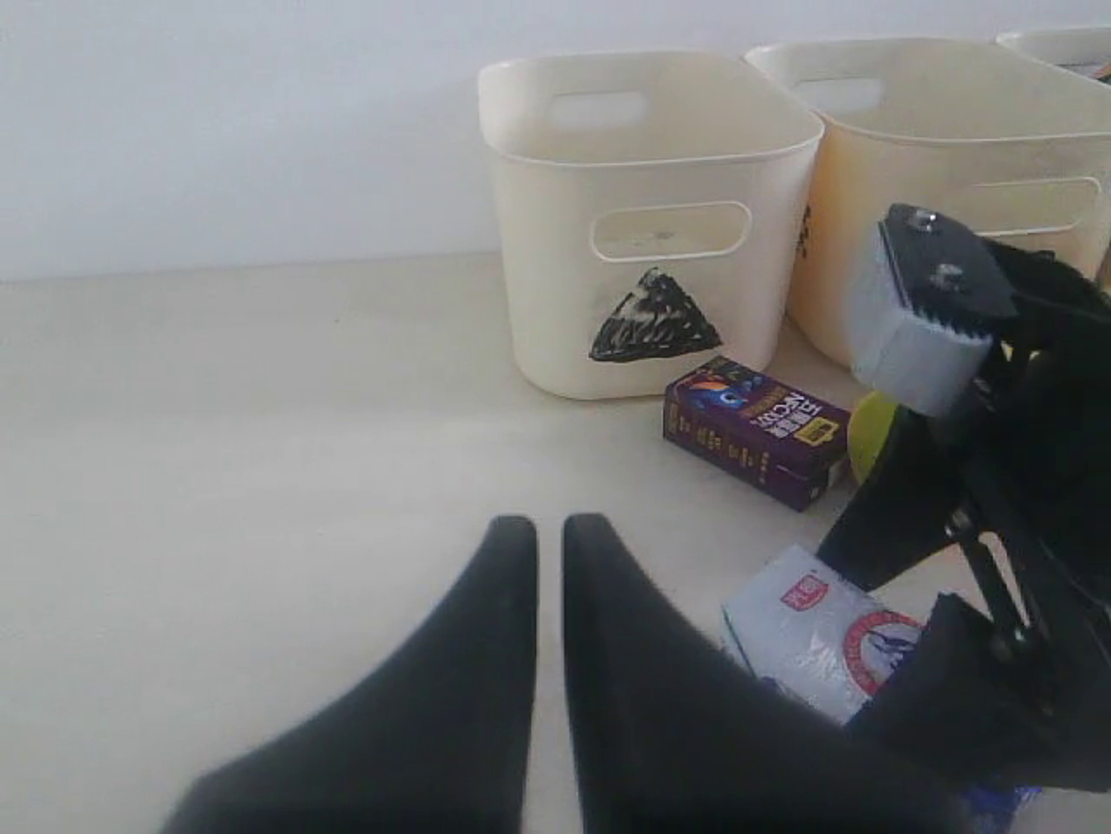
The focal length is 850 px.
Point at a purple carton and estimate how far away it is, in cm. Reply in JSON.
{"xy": [761, 430], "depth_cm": 40.1}
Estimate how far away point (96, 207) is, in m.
0.629
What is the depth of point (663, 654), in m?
0.078
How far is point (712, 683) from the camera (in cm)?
7.3
